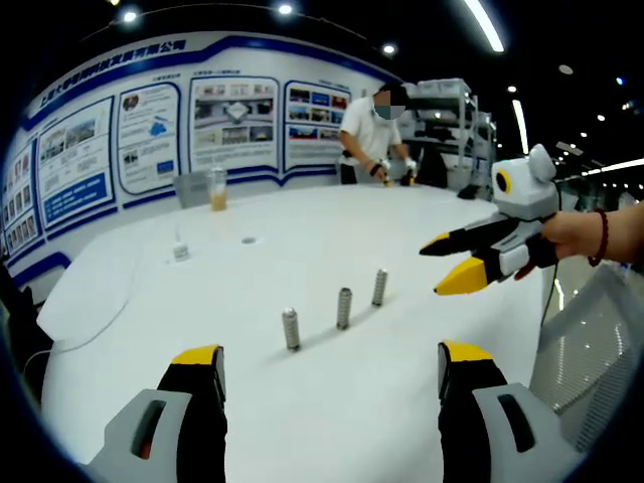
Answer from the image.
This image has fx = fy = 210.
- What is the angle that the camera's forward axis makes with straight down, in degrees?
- 67°.
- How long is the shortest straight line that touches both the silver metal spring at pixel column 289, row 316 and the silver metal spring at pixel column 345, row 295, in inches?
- 2.1 inches.
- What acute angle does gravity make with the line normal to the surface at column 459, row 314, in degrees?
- 0°.
